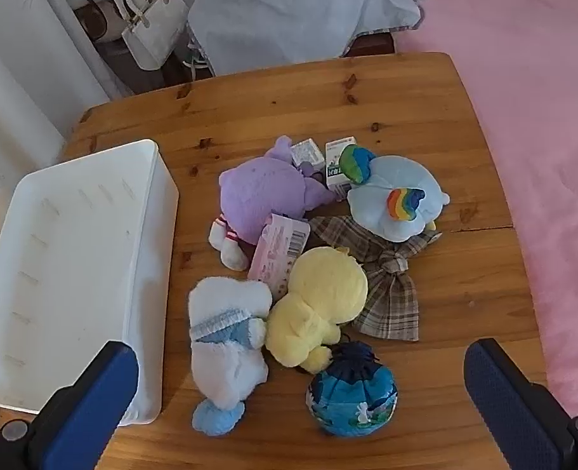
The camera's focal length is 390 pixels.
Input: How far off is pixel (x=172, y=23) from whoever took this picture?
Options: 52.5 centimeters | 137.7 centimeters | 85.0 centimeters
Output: 85.0 centimeters
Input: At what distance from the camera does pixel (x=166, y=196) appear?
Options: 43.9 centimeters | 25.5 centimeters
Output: 43.9 centimeters
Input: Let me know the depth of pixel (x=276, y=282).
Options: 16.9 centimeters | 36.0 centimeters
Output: 36.0 centimeters
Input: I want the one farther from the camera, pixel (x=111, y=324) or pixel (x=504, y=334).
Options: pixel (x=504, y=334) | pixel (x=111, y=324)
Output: pixel (x=111, y=324)
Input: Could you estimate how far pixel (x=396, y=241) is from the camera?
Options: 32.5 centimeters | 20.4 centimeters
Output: 32.5 centimeters
